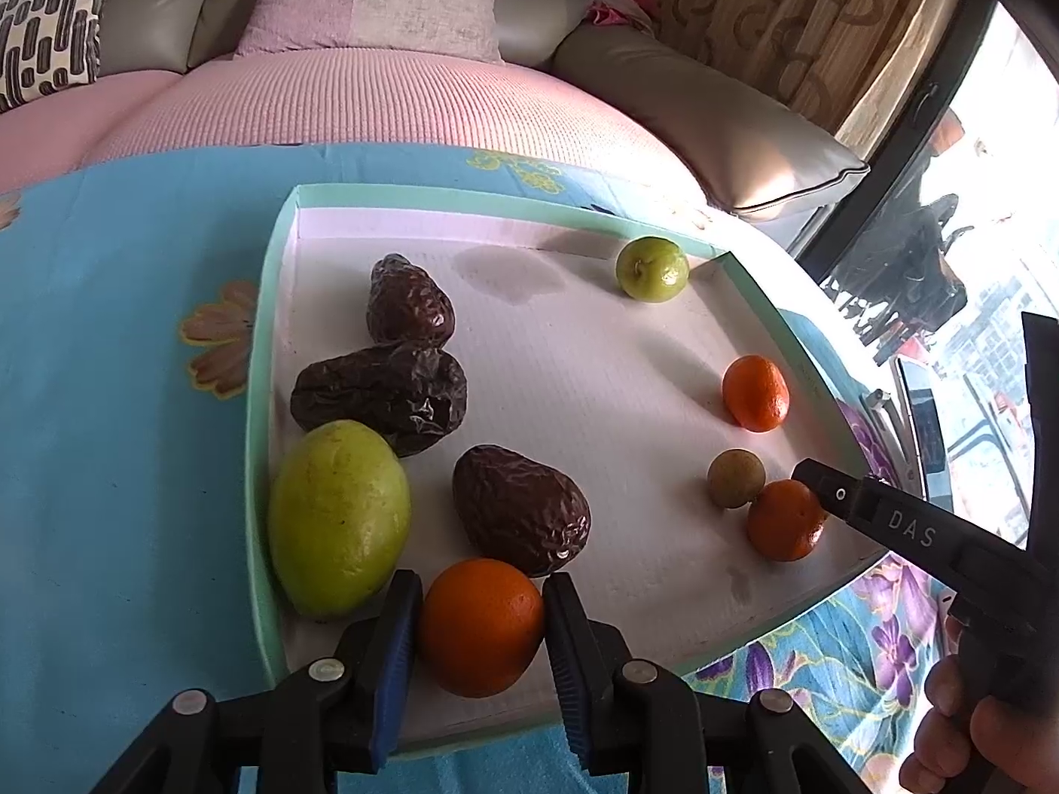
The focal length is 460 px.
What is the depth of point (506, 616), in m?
0.10
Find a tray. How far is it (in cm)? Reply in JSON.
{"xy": [600, 384], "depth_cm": 20.0}
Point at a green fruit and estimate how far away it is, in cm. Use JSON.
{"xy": [340, 490], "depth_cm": 10.7}
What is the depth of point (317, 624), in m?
0.12
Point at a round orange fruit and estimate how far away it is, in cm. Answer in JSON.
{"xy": [483, 612], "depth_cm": 9.7}
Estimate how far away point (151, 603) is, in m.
0.11
